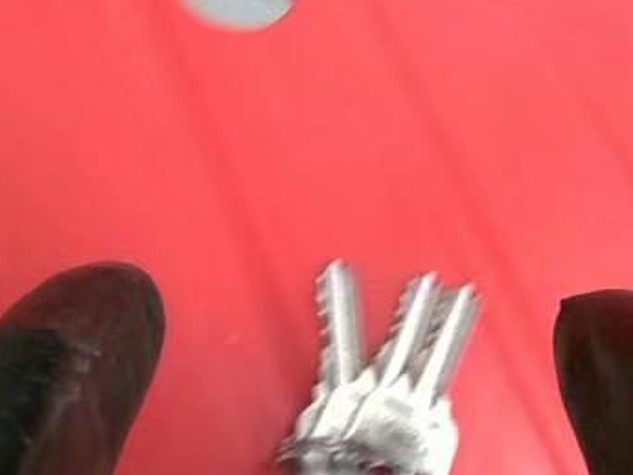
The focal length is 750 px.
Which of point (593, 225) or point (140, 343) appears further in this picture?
point (593, 225)

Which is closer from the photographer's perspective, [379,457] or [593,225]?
[379,457]

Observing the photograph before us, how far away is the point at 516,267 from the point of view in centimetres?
16.0

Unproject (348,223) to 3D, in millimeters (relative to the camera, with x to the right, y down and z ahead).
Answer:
(6, -3, 154)

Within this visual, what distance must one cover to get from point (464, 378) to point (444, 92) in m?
0.07

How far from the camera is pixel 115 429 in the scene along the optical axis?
7.7 cm

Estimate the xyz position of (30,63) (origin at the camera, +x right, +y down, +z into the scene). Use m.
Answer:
(-0.057, -0.035, 0.151)

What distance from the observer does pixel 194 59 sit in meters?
0.16

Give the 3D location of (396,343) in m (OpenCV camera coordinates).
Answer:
(0.015, 0.020, 0.139)

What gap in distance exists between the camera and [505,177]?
0.559 feet

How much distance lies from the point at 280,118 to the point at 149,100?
27mm

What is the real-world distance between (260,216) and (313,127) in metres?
0.03

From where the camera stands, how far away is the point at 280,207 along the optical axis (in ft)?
0.50

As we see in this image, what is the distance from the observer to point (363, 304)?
14.6cm

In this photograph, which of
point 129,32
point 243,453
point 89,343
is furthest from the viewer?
point 129,32

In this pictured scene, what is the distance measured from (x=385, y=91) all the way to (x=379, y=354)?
64 mm

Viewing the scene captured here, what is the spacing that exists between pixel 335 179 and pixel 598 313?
7.7 cm

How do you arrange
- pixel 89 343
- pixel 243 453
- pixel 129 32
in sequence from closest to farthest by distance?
1. pixel 89 343
2. pixel 243 453
3. pixel 129 32

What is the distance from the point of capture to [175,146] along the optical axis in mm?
152

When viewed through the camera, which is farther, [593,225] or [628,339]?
[593,225]

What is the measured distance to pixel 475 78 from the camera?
0.594 ft

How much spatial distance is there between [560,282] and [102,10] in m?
0.11

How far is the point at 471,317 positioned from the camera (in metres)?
0.15
